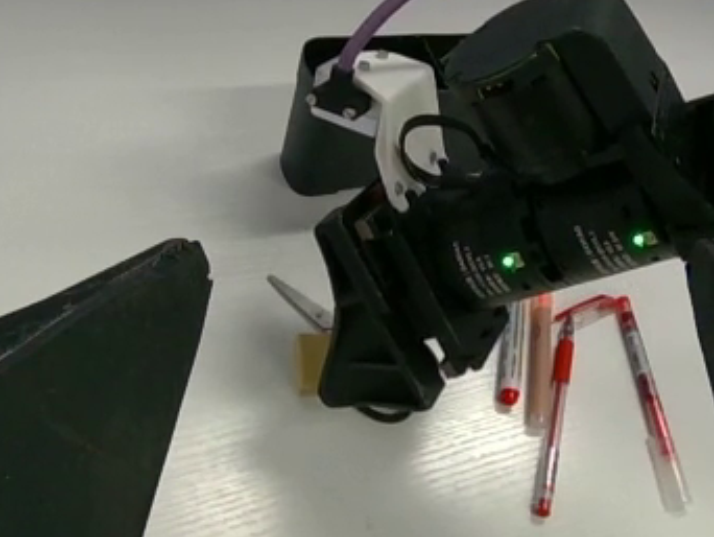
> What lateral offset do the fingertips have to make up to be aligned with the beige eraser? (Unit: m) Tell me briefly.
Just about 0.087 metres to the left.
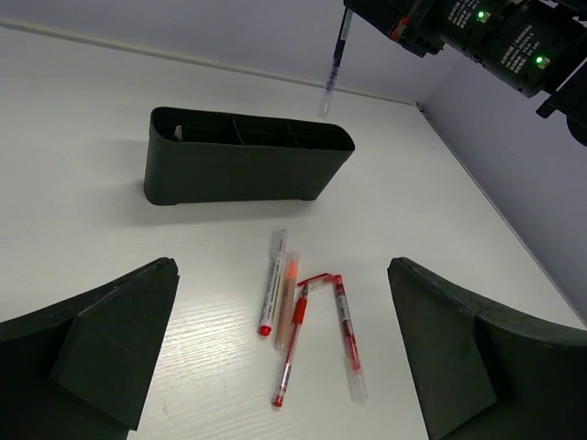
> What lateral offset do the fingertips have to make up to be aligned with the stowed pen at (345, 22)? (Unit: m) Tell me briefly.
Just about 0.058 metres to the right.
